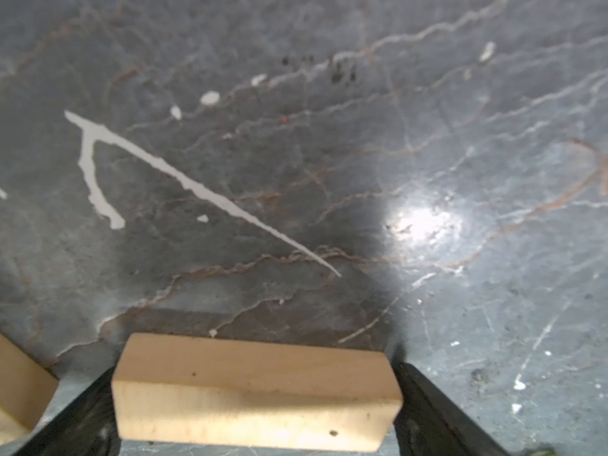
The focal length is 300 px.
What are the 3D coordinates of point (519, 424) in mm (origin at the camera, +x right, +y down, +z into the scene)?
(77, 67, 128)

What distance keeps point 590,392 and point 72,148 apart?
0.172 m

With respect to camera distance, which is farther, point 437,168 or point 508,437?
point 508,437

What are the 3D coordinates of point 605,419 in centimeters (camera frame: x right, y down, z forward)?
(10.8, 6.5, 13.3)

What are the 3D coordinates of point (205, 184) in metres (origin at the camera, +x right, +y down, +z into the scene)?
(-0.022, -0.009, 0.064)

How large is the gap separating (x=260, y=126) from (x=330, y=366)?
0.065 meters

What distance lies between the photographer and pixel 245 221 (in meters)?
0.070

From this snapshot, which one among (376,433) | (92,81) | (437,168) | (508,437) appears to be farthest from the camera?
(508,437)

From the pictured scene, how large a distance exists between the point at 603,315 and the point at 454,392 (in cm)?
4.7

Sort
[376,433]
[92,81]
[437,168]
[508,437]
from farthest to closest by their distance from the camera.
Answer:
[508,437]
[376,433]
[437,168]
[92,81]

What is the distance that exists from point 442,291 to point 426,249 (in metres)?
0.015

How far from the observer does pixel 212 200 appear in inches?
2.61

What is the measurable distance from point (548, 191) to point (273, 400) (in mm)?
81

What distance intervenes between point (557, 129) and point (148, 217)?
90mm

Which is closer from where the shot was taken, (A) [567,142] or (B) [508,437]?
(A) [567,142]

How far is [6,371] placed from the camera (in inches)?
2.96

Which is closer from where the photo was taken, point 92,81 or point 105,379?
point 92,81

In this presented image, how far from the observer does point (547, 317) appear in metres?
0.100

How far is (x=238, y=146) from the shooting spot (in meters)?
0.062

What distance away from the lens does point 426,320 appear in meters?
0.095

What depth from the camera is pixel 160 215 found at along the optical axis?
66 millimetres

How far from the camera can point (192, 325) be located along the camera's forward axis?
84 millimetres

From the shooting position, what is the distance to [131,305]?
0.255 feet
